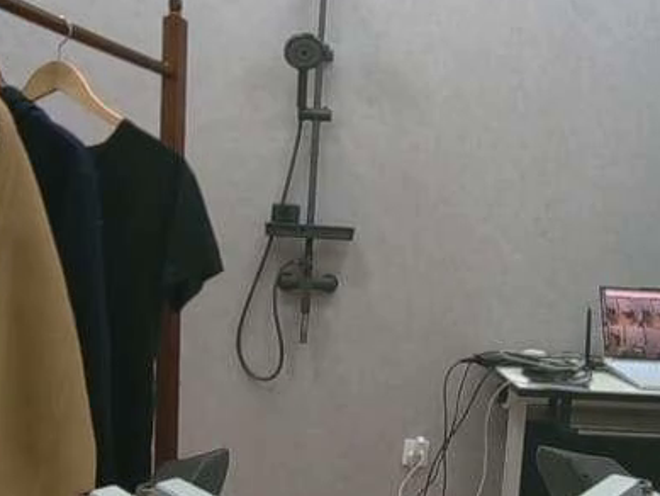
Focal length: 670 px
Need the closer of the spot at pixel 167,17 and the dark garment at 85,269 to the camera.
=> The dark garment at 85,269.
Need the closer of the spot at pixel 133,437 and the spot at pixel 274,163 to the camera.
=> The spot at pixel 133,437.
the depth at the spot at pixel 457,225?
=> 2.18m.
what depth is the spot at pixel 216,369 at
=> 2.18m.
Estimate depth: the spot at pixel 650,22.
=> 2.17m.
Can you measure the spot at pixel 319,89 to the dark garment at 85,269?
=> 1.45m.
